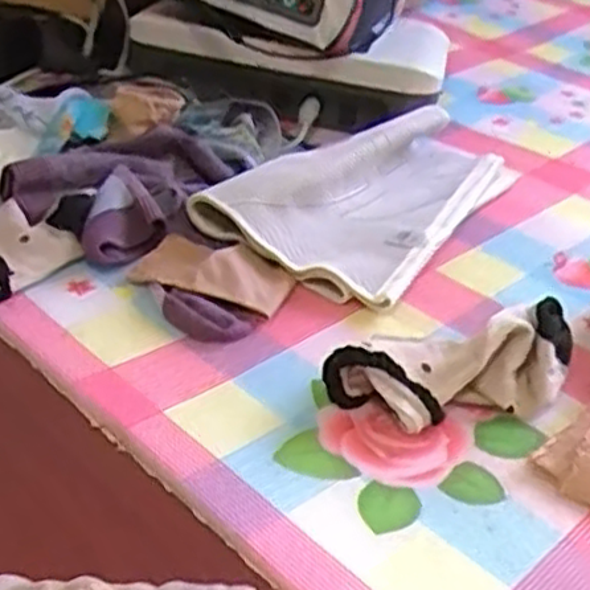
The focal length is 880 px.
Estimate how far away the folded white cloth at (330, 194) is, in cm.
69.2
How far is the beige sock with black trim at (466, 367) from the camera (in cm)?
51.4
